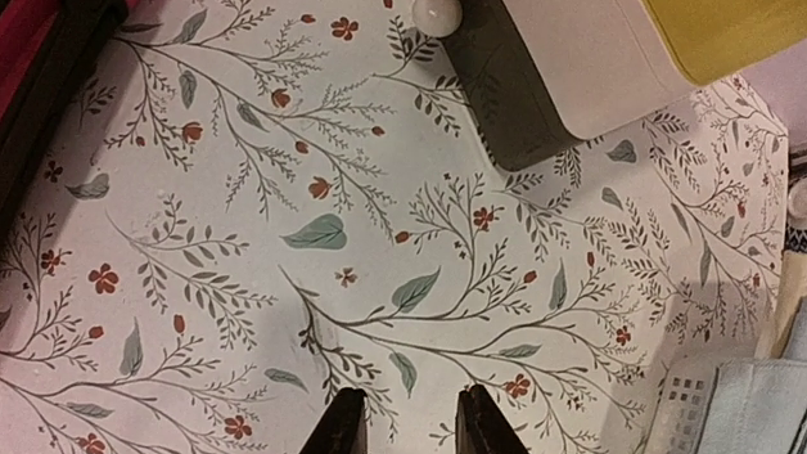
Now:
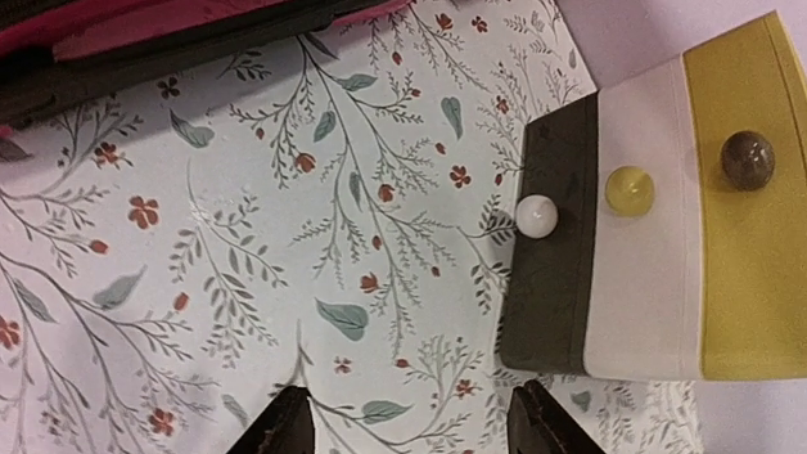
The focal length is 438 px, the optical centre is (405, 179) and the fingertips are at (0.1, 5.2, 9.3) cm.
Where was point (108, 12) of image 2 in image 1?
out of view
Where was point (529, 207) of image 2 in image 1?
[421, 10]
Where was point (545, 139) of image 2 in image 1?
out of view
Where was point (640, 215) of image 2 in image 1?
out of view
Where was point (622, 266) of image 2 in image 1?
[541, 9]
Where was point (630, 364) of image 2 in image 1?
[611, 112]
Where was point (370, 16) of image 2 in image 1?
out of view
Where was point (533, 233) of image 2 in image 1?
[442, 32]
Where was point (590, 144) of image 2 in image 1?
out of view
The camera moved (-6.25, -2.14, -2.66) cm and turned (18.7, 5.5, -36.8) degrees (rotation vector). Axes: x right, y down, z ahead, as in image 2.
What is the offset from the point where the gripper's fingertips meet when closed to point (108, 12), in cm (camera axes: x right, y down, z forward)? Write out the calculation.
Same point in image 1: out of view, so can't triangulate
Depth ≈ 11.7 cm
Right of the camera ≈ -10.0 cm
Down from the camera ≈ -5.7 cm
Offset = (right, down, depth) - fingertips = (-10.0, -5.7, 11.7) - (0.1, 5.2, 9.3) = (-10.1, -10.9, 2.4) cm
If I closed now, would that point be between the fingertips? no
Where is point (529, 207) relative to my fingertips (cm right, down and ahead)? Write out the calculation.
Same point in image 1: (421, 10)
Lens distortion: small
Without the rotation = (421, 10) rotated by (-18.7, -5.5, 36.8) degrees = (430, 179)
Parallax in x = 430 - 529 = -99 px
Pixels from centre = 430 - 405 = 25 px
Depth = (focal length × move right - pixels from centre × move ahead) / parallax = (438 × (-6.25) - 25 × (-2.66)) / (-99) = (-2737.5 - (-66.5)) / (-99) = -2671 / (-99) = 27.0 cm
Right of the camera ≈ 7.8 cm
Down from the camera ≈ 1.8 cm
Offset = (right, down, depth) - fingertips = (7.8, 1.8, 27.0) - (0.1, 5.2, 9.3) = (7.7, -3.4, 17.7) cm
If I closed now, would that point be between the fingertips? no
